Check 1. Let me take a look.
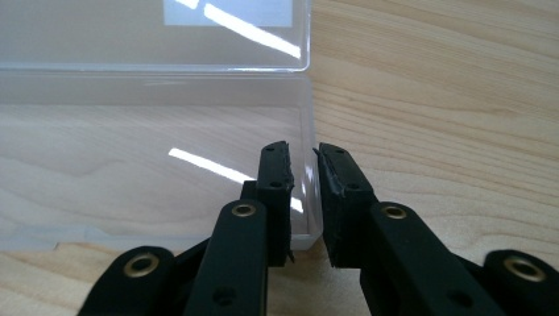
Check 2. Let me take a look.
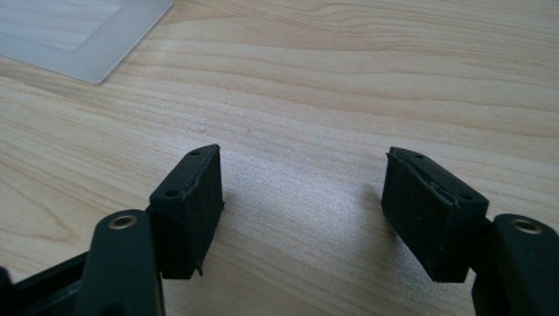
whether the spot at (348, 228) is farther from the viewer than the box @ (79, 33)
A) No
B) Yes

A) No

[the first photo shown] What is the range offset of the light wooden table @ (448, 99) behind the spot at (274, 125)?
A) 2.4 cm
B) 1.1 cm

A) 2.4 cm

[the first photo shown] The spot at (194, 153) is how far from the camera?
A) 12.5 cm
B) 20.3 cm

A) 12.5 cm

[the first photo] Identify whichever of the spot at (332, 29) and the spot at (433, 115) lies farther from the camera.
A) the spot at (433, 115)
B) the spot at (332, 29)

B) the spot at (332, 29)

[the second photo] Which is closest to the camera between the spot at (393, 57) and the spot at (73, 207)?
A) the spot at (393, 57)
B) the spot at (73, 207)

B) the spot at (73, 207)

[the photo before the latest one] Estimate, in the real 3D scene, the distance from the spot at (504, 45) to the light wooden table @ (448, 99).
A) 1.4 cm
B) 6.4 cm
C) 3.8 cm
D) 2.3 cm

B) 6.4 cm

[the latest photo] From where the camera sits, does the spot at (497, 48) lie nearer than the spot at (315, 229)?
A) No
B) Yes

A) No

